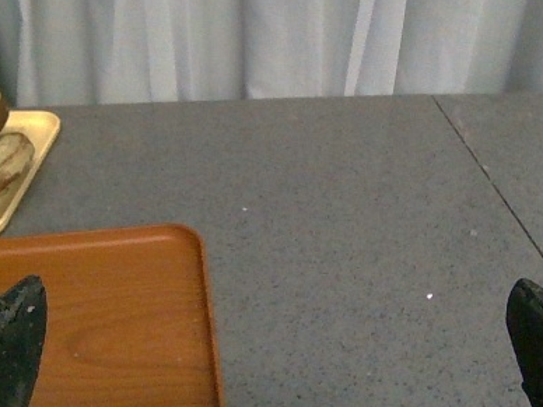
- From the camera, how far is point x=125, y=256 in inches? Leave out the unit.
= 17.9
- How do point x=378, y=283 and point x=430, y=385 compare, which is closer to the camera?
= point x=430, y=385
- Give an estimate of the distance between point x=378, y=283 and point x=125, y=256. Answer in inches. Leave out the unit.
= 8.0
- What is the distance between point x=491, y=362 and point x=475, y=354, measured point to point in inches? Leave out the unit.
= 0.4
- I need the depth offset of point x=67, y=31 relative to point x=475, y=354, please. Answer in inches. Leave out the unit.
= 9.2
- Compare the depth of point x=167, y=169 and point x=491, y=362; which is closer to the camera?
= point x=491, y=362
